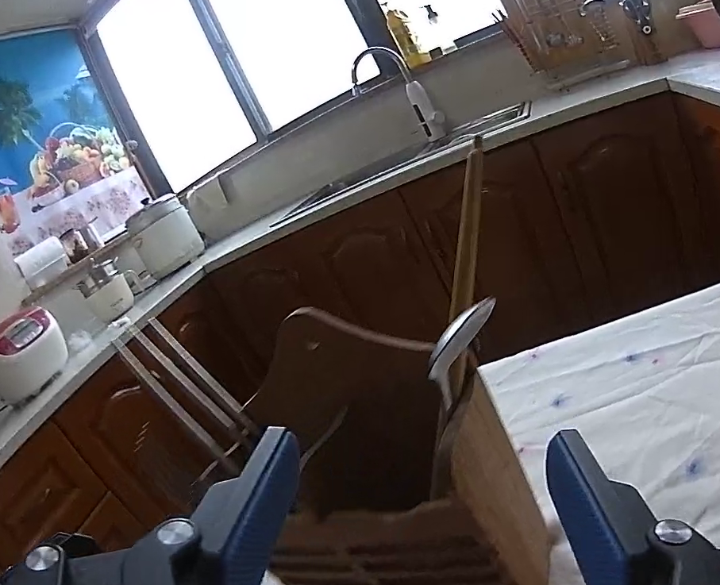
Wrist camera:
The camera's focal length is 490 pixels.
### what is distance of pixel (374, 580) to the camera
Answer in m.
About 0.215m.

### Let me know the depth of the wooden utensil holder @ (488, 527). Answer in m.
About 0.174m.

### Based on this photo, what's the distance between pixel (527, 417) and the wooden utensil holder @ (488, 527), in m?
About 0.197m.

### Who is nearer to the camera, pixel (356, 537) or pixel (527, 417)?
Pixel (356, 537).

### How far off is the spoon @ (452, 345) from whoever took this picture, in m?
About 0.177m.

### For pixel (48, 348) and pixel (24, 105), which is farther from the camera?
Pixel (24, 105).

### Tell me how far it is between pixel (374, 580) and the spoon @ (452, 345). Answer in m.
About 0.133m.

